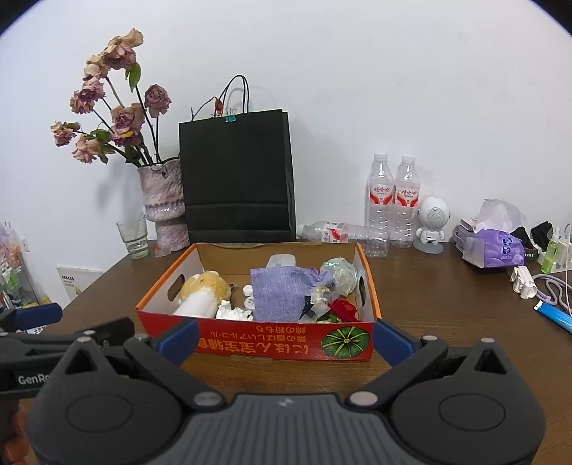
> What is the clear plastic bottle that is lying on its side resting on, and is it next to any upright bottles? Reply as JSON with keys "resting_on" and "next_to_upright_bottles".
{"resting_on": "table", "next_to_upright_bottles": true}
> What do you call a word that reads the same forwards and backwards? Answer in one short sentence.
It is called a palindrome.
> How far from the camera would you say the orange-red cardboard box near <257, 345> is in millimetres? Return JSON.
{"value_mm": 327}
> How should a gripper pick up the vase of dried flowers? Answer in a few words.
Gently, by the vase body, kept upright.
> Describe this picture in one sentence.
A gripper reaches toward a brown table holding an open red box of assorted items, with a vase of dried flowers, a black bag, plastic bottles and other small things around it, against a white wall.
